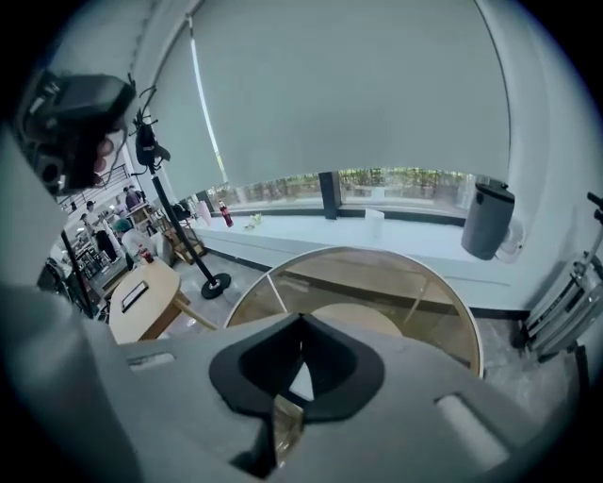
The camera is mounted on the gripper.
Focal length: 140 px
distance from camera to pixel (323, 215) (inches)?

Roughly 37.4 inches.

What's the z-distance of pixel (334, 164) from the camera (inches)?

Somewhere near 25.6 inches.

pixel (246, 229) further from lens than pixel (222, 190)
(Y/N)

N.

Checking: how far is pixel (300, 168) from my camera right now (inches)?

Approximately 29.3 inches.

